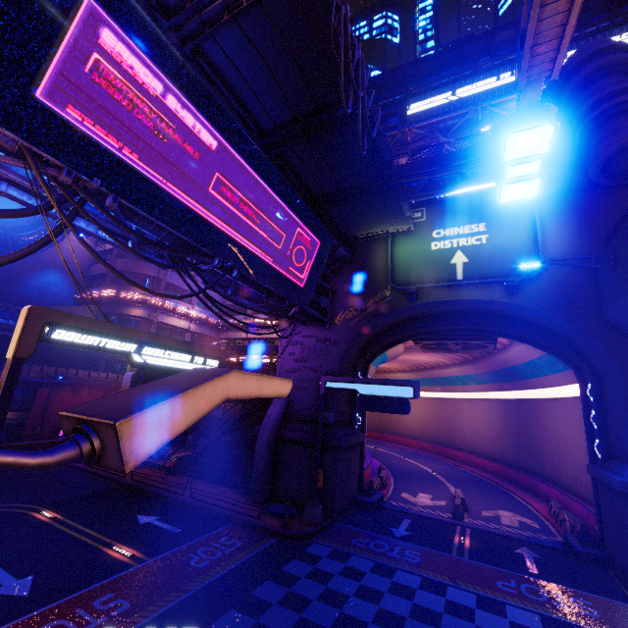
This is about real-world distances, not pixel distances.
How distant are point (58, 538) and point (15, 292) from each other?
94.2 ft

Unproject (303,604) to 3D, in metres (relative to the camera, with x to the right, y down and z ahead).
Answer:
(-0.32, 9.03, 9.75)

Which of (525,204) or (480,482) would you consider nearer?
(525,204)

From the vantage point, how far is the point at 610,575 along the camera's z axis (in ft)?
43.9

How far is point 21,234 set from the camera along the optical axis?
26000 millimetres

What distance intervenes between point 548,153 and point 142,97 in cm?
980

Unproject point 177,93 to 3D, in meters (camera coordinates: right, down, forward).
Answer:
(-3.86, -6.22, 8.86)

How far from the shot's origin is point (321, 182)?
14.5 metres

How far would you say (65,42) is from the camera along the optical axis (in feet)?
22.0

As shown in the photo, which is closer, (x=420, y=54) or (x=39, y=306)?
(x=39, y=306)

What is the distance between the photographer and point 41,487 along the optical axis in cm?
1794

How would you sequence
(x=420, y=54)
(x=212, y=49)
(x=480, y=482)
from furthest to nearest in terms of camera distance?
1. (x=420, y=54)
2. (x=480, y=482)
3. (x=212, y=49)

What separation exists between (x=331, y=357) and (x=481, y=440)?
26.8 meters

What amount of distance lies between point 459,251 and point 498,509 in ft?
57.9

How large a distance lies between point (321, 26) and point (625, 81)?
16.1 meters

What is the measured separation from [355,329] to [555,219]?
39.8ft

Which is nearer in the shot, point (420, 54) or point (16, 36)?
point (16, 36)

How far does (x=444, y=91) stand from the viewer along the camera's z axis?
124 ft

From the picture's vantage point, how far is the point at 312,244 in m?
16.3

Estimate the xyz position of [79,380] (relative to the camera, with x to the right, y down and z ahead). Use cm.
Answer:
(-2026, 573, 2719)

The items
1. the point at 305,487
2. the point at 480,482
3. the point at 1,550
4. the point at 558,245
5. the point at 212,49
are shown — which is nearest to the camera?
the point at 212,49

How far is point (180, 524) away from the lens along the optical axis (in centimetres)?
1467

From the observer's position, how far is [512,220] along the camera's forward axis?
16.8m
